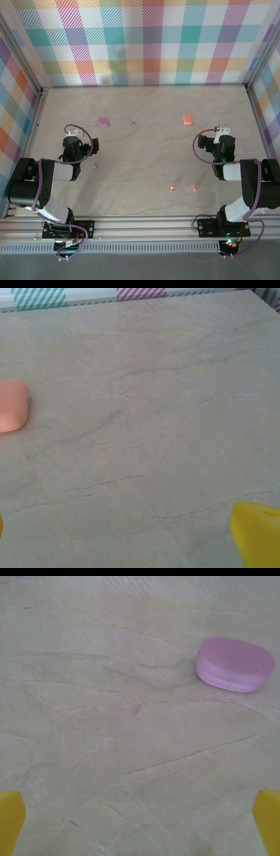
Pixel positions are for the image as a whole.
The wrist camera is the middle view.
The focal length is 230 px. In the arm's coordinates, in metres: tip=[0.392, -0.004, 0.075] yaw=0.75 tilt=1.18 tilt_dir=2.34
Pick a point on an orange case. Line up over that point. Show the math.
Orange case: pixel (2, 406)
Where the gripper would land: (119, 554)
Offset right in the picture ≈ -0.102 m
Offset up in the picture ≈ 0.115 m
Picture right, in the arm's axes = (cos(yaw), sin(yaw)) = (cos(0.75), sin(0.75)) = (0.732, 0.682)
Picture up, in the arm's axes = (-sin(yaw), cos(yaw)) = (-0.682, 0.732)
Move = offset right × picture right + offset up × picture up = -0.102 × (0.732, 0.682) + 0.115 × (-0.682, 0.732) = (-0.153, 0.015) m
Goal = tip + move = (0.392, -0.004) + (-0.153, 0.015) = (0.239, 0.011) m
Distance to move = √((-0.153)² + 0.015²) = 0.154 m
Lined up before the move (within 0.02 m)? 0.154 ≥ 0.02, so no
